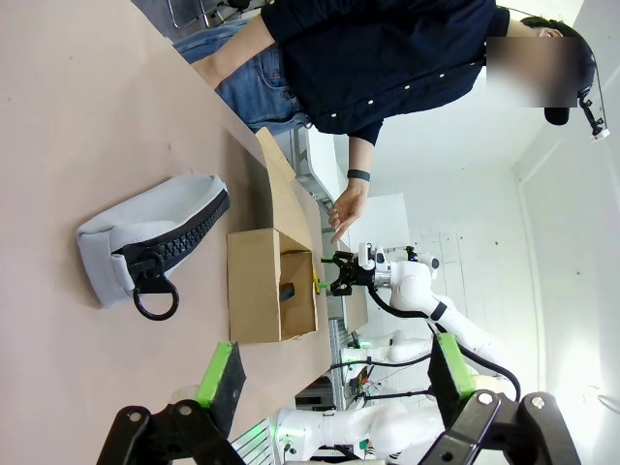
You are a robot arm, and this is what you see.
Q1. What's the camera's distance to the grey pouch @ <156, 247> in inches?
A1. 11.1

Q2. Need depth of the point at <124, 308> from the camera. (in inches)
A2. 12.9

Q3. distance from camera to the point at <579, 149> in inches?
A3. 76.0

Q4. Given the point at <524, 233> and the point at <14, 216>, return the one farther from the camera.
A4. point at <524, 233>

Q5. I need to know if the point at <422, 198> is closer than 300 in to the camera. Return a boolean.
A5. True

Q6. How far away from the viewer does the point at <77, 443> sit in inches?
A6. 8.8

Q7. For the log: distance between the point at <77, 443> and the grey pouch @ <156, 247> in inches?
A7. 7.9

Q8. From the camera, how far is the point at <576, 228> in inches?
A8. 85.1

